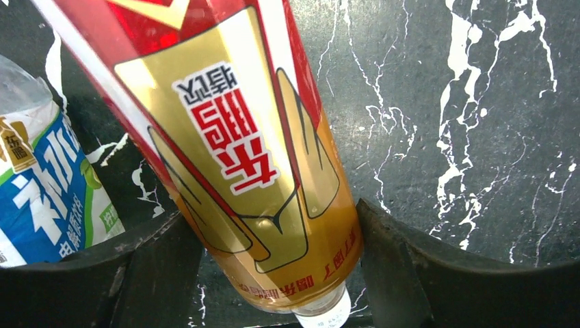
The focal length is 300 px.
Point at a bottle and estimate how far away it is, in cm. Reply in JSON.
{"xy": [196, 66], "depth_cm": 7.6}
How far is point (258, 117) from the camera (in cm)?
8.5
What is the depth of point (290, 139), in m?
0.091
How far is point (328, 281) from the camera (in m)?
0.114
